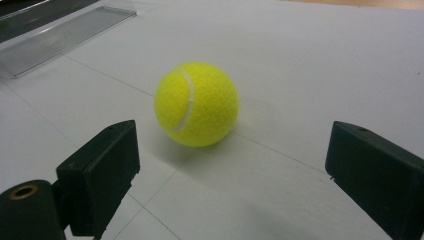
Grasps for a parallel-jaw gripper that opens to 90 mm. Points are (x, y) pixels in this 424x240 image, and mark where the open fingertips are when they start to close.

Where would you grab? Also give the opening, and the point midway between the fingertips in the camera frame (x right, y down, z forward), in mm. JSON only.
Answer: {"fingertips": [[145, 129], [242, 86]], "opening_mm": 85, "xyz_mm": [-12, -10, 172]}

